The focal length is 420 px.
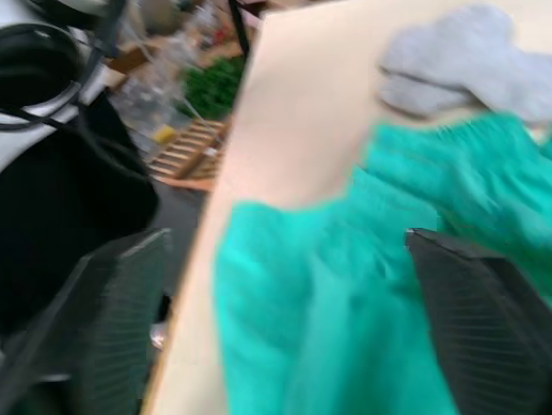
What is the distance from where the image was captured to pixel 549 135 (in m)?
0.23

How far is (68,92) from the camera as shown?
277 mm

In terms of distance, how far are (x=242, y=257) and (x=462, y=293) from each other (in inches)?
5.52

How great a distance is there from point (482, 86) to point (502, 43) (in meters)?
0.07

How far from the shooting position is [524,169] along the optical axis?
8.18 inches

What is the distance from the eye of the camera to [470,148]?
0.23 m

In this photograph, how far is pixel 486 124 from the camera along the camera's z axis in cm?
23.7

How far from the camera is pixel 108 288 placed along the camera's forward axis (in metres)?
0.07

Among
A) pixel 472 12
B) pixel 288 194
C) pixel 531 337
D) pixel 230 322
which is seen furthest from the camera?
pixel 472 12

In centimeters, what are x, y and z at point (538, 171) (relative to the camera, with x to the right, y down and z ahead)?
(12.8, -1.7, 20.4)

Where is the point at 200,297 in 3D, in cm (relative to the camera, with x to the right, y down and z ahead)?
(-4.1, 4.8, 22.3)

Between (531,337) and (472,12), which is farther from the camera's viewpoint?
(472,12)

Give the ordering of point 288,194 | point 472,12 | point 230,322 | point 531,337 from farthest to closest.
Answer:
1. point 472,12
2. point 288,194
3. point 230,322
4. point 531,337

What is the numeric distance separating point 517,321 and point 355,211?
6.23 inches

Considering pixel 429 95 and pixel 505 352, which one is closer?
pixel 505 352

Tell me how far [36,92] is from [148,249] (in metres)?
0.23

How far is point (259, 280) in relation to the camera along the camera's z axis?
19.9 centimetres

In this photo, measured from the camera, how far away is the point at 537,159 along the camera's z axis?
214mm

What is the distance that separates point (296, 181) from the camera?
0.911 feet

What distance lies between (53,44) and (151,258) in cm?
21.4

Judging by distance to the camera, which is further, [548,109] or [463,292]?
[548,109]

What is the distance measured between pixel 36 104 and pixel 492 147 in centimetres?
27.6

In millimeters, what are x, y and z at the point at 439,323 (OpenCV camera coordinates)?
(34, 24, 86)
